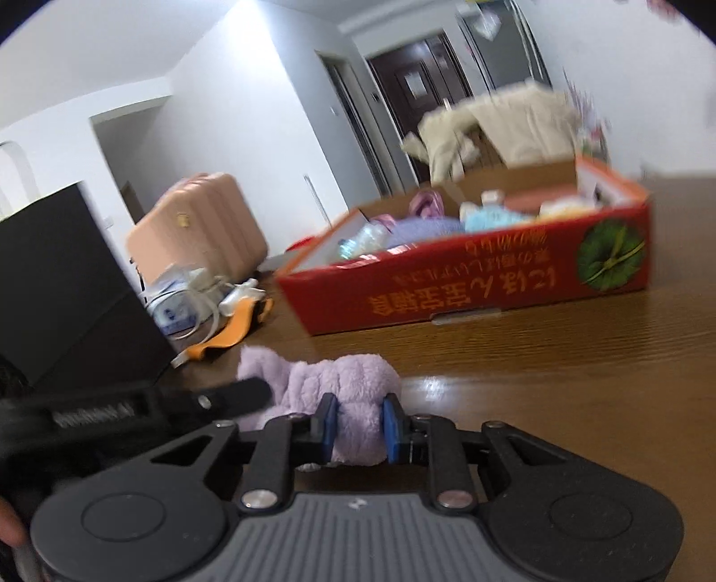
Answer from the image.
Checking: how far is the red cardboard box at [470, 287] from my camera right now? (in inches) Number only.
9.3
Along the viewing direction, how far away is the fluffy lilac cloth at [345, 381]? (in inches) Number only.
5.3
What's the distance between the fluffy lilac cloth at [345, 381] and the pink suitcase at [197, 228]? (in inches) Number only.
20.7
Say whether the pink suitcase at [197, 228] is located less than 8.9 inches from the camera that shot this.
no
In this photo, does point [336, 347] lie less than 8.2 inches from the point the shot was taken from?
no
Please determine whether point [321, 151] is closer to the camera than point [500, 502].
no
